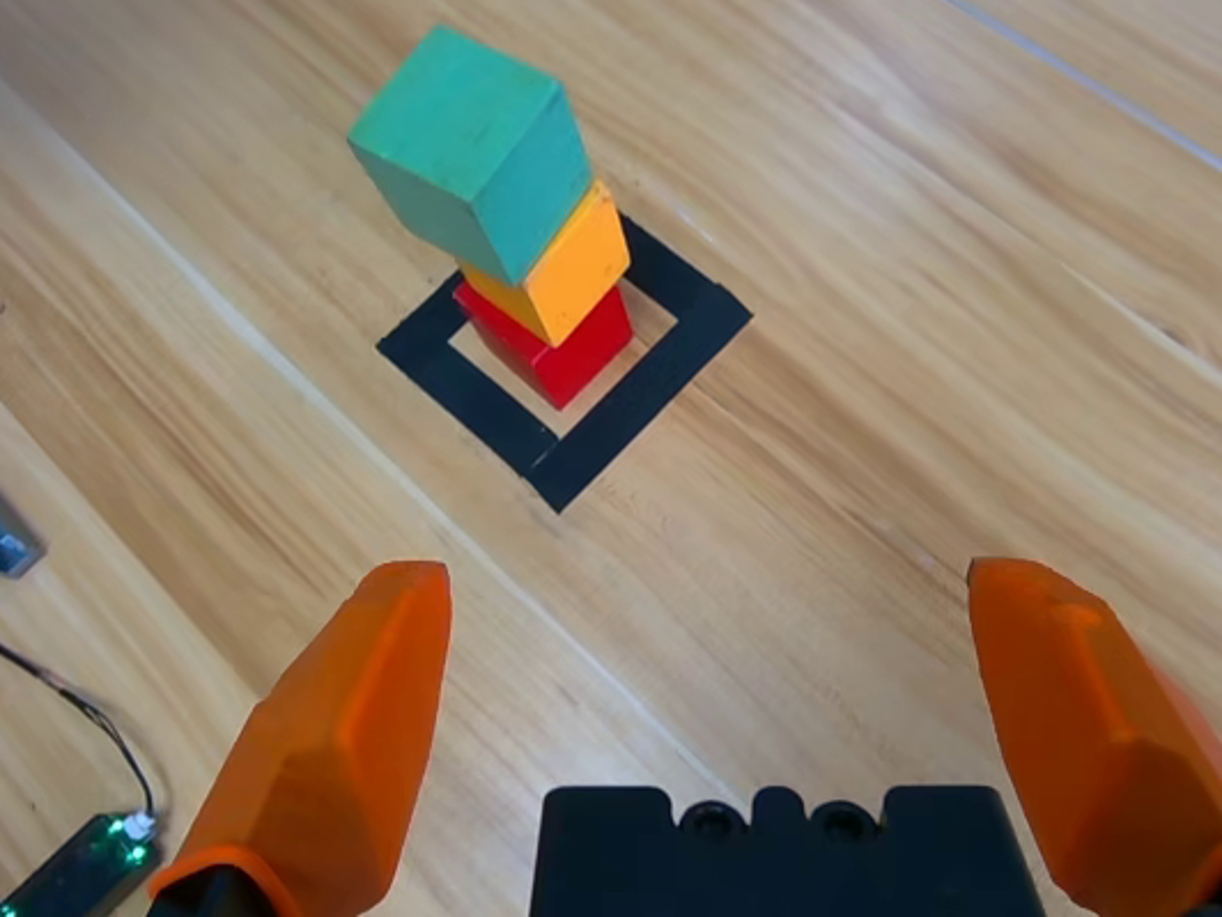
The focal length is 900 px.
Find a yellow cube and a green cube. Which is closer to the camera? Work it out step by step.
Yellow cube: at (586, 258), depth ≈ 27.1 cm
Green cube: at (469, 143), depth ≈ 21.8 cm
Compare the depths: 21.8 < 27.1
Closer to the camera: green cube
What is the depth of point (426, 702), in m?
0.12
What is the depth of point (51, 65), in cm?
40.0
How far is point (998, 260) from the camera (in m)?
0.33
